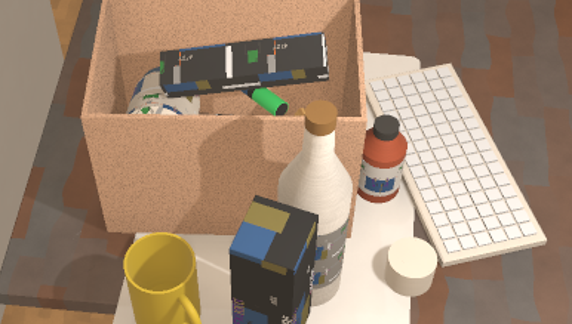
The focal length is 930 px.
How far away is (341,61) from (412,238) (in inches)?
9.59

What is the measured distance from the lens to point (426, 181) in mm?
1178

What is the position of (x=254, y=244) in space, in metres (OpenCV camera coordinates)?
(-0.031, 0.080, 0.897)

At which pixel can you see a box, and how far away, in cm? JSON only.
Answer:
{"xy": [245, 65], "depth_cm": 103.8}

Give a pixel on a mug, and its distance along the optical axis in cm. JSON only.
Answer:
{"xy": [162, 272], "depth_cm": 107.2}

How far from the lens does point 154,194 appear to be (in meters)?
1.074

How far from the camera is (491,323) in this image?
3.535 feet

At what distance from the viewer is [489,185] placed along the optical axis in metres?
1.176

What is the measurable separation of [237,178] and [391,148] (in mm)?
190

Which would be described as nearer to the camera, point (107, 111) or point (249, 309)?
point (249, 309)

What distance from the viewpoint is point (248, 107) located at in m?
1.246

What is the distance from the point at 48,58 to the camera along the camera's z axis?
192.9 cm

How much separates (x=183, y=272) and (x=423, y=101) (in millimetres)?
417

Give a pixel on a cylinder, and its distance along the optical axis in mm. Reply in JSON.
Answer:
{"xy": [411, 267], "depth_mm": 1071}

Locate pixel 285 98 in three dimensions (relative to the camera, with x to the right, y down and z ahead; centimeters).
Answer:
(-0.1, -8.4, 123.2)

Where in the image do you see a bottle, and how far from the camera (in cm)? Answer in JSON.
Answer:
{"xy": [383, 160], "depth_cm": 111.0}

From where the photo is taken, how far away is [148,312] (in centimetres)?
100.0

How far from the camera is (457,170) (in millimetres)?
1193

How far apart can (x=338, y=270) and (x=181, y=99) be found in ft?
0.888
